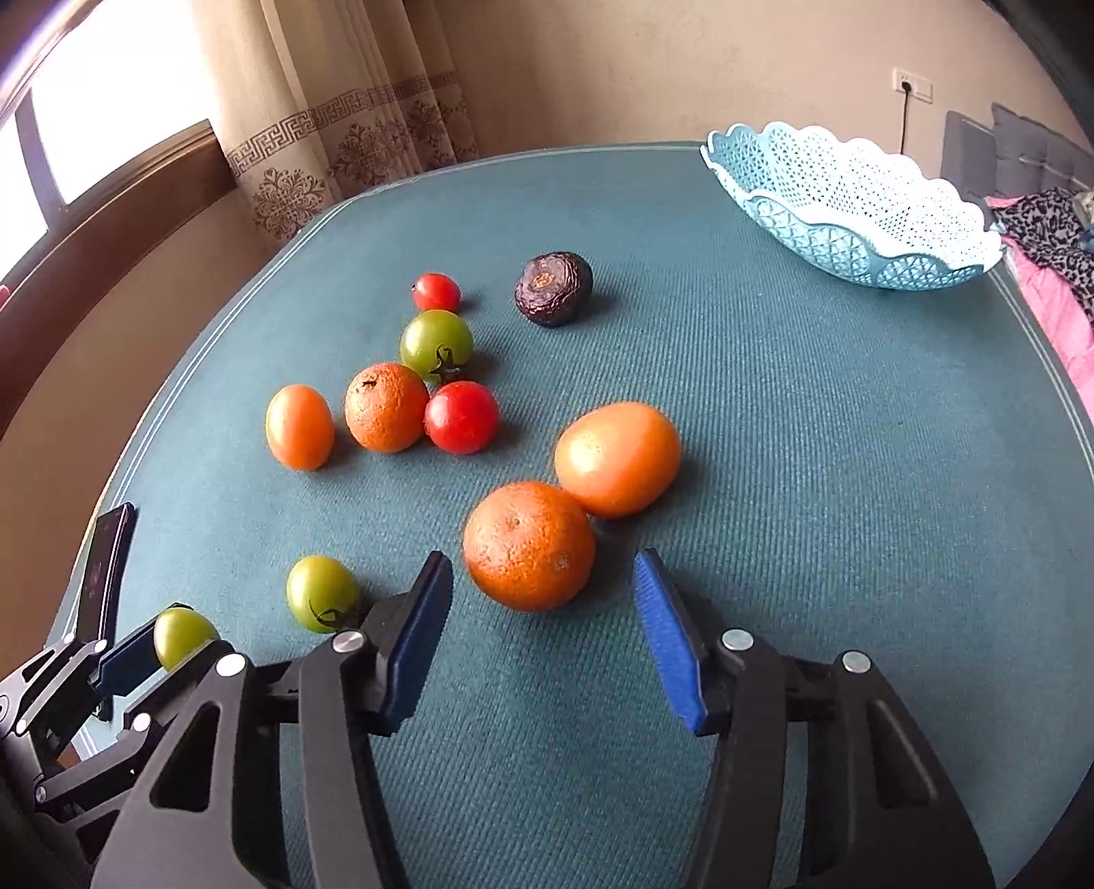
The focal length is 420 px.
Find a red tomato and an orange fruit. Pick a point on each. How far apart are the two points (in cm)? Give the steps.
Red tomato: at (461, 415), depth ~ 15.7 cm
Orange fruit: at (530, 541), depth ~ 11.1 cm
Offset in the image plane ~ 4.7 cm
Depth offset = 15.7 - 11.1 = 4.6 cm
Total distance = sqrt(offset in the image plane**2 + depth offset**2) = sqrt(4.7**2 + 4.6**2) = 6.6 cm
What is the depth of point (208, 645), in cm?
9.9
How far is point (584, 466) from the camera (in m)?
0.13
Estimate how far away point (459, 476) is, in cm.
16.8
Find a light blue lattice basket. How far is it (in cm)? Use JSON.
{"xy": [852, 208], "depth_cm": 22.6}
